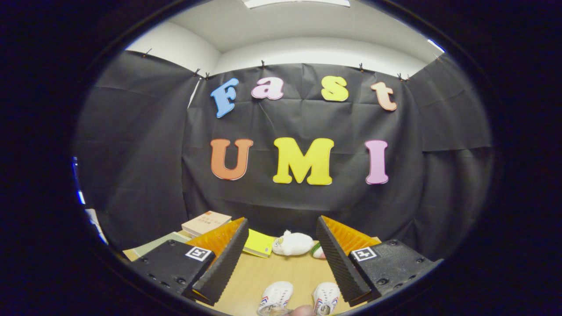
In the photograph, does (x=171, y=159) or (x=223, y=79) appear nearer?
(x=171, y=159)

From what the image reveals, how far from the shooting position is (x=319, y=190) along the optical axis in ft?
2.574

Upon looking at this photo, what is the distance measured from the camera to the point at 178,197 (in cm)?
82.7

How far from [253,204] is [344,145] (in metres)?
0.698

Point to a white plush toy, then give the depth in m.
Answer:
[293,243], 0.501 m

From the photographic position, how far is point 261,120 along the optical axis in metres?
0.894

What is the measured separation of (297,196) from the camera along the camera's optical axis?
800 millimetres

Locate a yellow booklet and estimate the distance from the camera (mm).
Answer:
(259, 243), 532 mm

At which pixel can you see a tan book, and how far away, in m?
(206, 222), 0.551 m

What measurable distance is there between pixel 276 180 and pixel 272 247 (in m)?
0.446

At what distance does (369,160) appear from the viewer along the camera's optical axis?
2.458 feet

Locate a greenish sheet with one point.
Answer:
(149, 246)

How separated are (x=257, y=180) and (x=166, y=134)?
825 mm

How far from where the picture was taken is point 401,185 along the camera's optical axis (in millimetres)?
689

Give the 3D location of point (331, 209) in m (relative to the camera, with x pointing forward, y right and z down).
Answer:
(0.756, 0.271, 0.326)

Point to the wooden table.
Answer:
(263, 272)

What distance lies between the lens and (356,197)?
74.0 centimetres

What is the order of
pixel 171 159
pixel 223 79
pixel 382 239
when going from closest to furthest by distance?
pixel 382 239
pixel 171 159
pixel 223 79

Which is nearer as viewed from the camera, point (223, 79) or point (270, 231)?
point (270, 231)

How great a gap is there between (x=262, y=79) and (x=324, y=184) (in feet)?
3.251

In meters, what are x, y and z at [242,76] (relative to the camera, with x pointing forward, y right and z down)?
(0.964, -0.366, -0.835)

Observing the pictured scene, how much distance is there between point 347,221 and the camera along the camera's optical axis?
732 mm
